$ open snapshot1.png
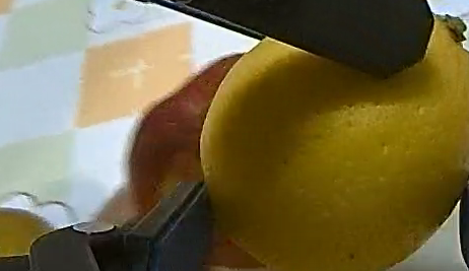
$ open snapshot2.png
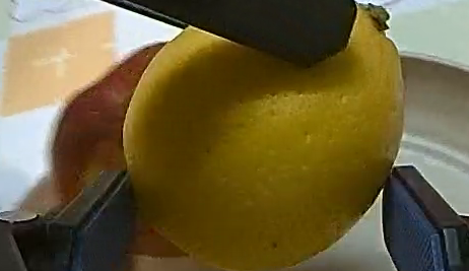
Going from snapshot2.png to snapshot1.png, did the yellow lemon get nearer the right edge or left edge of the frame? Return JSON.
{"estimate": "right edge"}
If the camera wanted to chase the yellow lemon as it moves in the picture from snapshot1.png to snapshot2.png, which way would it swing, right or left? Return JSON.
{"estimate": "left"}
